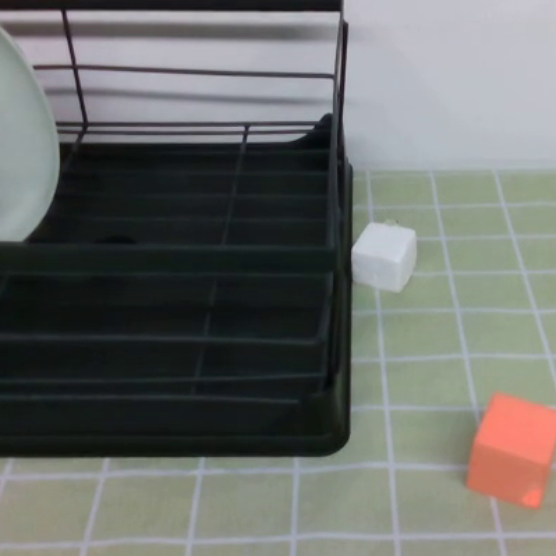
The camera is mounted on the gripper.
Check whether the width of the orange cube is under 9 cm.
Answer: yes
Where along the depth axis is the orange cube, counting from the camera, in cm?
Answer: 41.9
